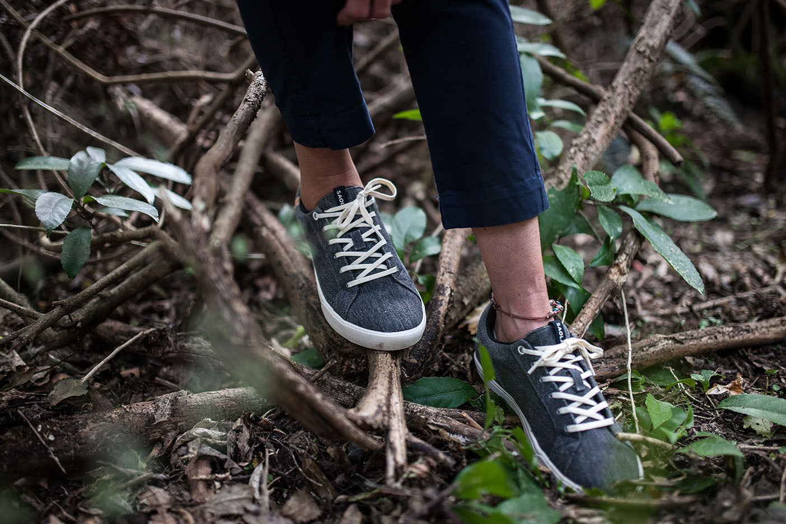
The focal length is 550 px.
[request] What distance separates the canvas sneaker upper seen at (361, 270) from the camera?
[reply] 64.2cm
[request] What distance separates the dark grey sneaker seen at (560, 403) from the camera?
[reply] 54.4cm
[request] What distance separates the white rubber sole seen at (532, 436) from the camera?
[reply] 55.2cm
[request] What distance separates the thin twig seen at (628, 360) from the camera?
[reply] 63.9cm
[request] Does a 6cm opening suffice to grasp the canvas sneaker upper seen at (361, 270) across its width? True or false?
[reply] false
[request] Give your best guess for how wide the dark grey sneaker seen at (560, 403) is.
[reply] 11.0cm
